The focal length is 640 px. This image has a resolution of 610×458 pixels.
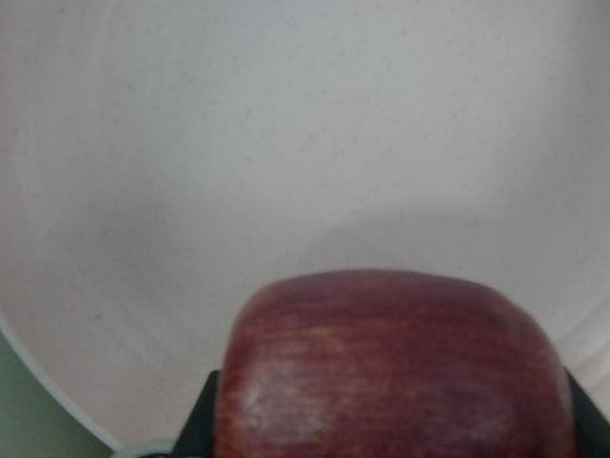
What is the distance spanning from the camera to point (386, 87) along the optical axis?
155 mm

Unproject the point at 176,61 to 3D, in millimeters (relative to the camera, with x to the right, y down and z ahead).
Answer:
(-30, -40, 155)

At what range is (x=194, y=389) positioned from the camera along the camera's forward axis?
0.172 meters

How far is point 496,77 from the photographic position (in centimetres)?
15.2

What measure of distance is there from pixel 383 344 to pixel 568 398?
3.9 cm

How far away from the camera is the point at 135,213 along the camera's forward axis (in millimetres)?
165

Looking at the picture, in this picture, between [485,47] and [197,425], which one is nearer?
[197,425]

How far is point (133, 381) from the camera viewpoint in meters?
0.166

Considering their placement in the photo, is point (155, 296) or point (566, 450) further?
point (155, 296)

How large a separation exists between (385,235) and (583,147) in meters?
0.053

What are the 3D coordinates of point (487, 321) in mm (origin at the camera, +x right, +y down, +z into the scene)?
(34, 17, 118)

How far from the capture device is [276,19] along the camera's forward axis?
0.497 ft

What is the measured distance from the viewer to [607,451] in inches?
4.15

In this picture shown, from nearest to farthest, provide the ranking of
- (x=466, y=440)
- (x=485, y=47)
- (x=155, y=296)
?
(x=466, y=440) < (x=485, y=47) < (x=155, y=296)

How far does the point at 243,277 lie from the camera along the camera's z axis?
0.171 metres

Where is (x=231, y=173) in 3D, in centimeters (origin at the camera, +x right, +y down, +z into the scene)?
(-1.8, -1.4, 16.3)

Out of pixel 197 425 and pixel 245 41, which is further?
pixel 245 41

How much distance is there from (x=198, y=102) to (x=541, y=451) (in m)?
0.108

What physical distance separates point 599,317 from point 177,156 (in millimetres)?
116

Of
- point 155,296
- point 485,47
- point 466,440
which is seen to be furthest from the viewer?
point 155,296

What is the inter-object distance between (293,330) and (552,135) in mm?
85

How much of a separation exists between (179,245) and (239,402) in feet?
0.213

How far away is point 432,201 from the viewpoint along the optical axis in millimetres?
162
